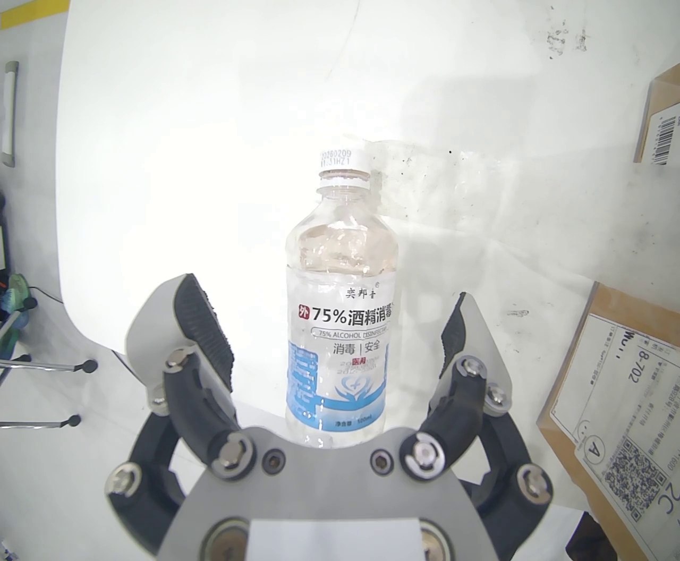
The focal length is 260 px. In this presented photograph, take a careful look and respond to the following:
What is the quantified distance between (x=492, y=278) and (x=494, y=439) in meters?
0.114

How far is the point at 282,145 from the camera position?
0.176 metres

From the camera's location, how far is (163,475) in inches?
2.68

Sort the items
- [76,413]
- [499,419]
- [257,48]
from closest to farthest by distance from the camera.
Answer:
[499,419] < [257,48] < [76,413]

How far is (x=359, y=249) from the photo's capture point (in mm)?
127

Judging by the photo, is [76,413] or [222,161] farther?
[76,413]

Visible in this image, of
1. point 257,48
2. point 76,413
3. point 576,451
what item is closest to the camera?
point 576,451

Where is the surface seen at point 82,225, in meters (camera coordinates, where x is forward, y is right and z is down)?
(0.237, -0.248, -0.057)

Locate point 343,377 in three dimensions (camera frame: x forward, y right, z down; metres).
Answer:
(0.132, 0.007, 0.049)

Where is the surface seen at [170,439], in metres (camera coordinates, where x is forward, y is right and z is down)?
(0.078, -0.052, 0.050)

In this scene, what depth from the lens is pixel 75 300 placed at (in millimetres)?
263

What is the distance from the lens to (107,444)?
1288mm

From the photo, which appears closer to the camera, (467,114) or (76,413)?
(467,114)

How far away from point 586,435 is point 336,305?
0.510 feet

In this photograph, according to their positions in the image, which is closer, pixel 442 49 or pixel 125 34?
pixel 442 49

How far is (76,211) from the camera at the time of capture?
0.236 metres

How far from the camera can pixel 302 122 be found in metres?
0.170

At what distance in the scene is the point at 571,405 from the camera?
0.143 m

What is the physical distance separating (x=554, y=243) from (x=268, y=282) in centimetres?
19.7

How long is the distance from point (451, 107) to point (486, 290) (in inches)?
4.59

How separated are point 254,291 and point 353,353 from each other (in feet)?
0.361

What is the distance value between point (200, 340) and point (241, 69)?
0.621 feet

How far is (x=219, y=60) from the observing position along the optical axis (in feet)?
0.569
